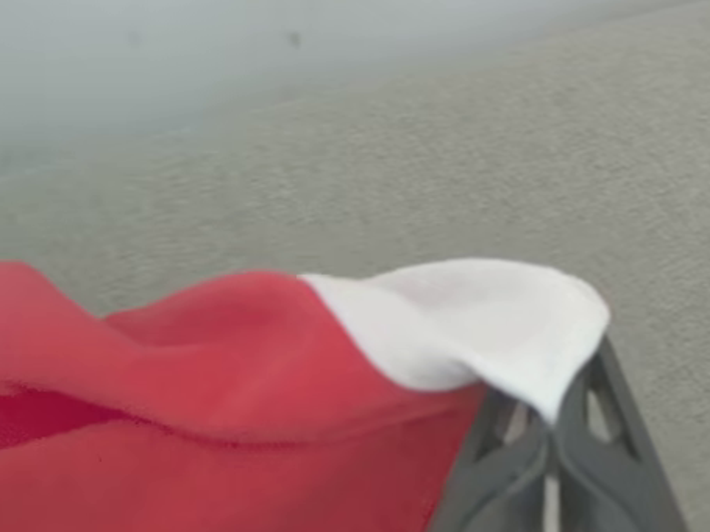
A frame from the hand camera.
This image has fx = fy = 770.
### Does the spot at pixel (x=24, y=83) lie beyond 100 centimetres of the camera?
Nope.

### please estimate depth for the spot at pixel (x=245, y=39)
A rough figure will do.
About 48 centimetres.

### What's the depth to the spot at pixel (x=579, y=219)? A rough figure will do.
About 29 centimetres.

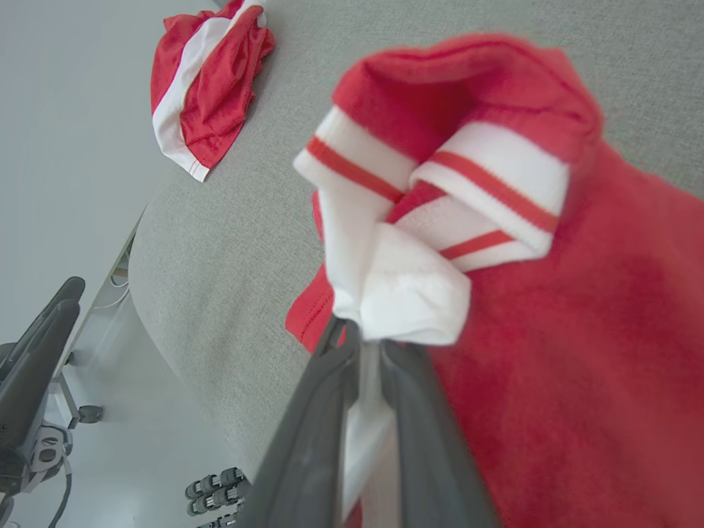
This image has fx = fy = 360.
### Does the spot at pixel (x=397, y=91) lie beyond 9 centimetres of the camera?
Nope.

### please estimate depth for the spot at pixel (x=124, y=441)
A rough figure will do.
About 90 centimetres.

### What's the depth to the white striped sleeve cloth located at (x=413, y=293)? A rough figure will do.
About 7 centimetres.

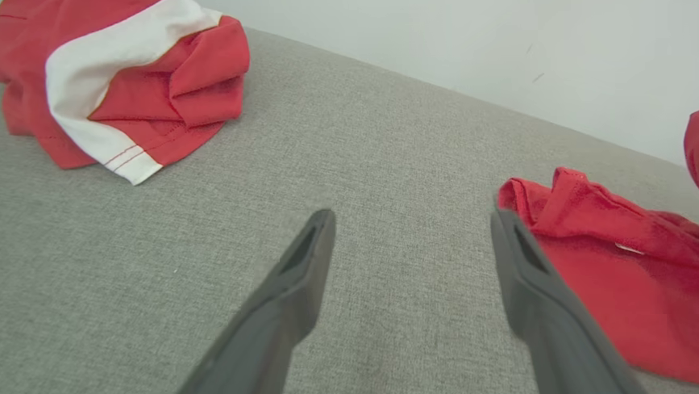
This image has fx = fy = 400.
### Does the garment located at (x=617, y=281) lie beyond 30 centimetres of the camera?
Nope.

### please estimate depth for the spot at pixel (x=509, y=60)
A rough figure will do.
About 55 centimetres.

### What's the depth to the spot at pixel (x=453, y=2)? A rough figure will do.
About 52 centimetres.

